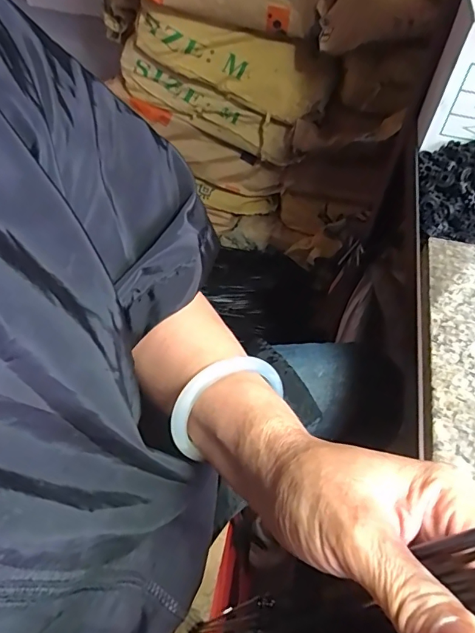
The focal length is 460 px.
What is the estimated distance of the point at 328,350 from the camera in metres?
0.531

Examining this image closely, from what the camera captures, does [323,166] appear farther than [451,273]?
Yes

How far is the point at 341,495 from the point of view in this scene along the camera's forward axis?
17.0 cm

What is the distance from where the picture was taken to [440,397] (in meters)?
0.333

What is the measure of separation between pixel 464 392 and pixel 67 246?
0.948 ft

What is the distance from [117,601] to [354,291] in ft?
2.207

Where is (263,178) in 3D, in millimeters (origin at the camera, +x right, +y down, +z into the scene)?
(81, -387, 1282)

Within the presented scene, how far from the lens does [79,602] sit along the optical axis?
270mm

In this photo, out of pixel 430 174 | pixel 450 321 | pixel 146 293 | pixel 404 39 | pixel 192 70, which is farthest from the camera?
pixel 192 70

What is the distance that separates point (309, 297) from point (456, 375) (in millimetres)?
945

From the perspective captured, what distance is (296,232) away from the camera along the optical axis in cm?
136.9

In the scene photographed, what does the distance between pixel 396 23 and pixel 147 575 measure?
0.929m

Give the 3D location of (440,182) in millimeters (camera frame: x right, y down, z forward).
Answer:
(216, -141, 471)

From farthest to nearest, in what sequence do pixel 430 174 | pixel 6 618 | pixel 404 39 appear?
1. pixel 404 39
2. pixel 430 174
3. pixel 6 618

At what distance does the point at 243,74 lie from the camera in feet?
3.311

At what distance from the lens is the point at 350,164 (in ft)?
3.774

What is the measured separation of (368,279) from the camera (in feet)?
2.703

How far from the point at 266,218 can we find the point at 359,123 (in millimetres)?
435

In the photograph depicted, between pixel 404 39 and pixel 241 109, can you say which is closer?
pixel 404 39

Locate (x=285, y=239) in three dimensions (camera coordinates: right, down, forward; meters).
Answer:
(0.153, -0.235, 1.380)

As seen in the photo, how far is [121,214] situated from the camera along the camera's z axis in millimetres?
284

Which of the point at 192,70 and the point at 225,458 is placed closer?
the point at 225,458

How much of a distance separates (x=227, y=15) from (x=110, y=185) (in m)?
0.829
